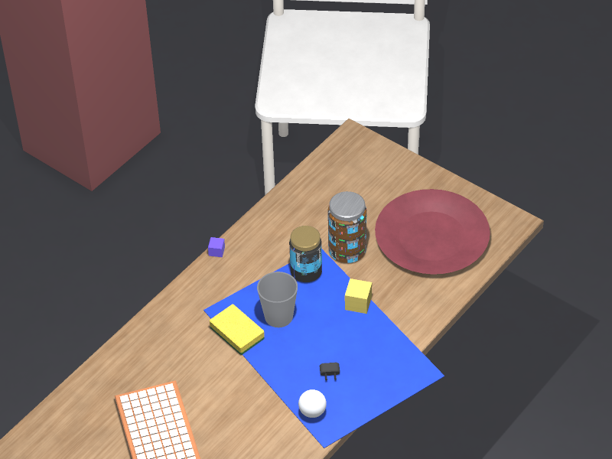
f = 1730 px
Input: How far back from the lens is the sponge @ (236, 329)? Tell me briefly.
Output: Looks like 3.64 m.
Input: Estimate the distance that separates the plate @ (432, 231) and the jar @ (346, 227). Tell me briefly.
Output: Roughly 0.24 m.
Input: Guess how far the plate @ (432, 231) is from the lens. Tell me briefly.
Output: The depth is 3.85 m.
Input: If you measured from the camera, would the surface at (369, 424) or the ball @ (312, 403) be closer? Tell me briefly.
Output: The ball @ (312, 403) is closer.
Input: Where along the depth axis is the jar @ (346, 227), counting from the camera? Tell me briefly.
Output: Estimated at 3.70 m.
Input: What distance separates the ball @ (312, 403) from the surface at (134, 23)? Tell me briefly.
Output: Roughly 1.56 m.
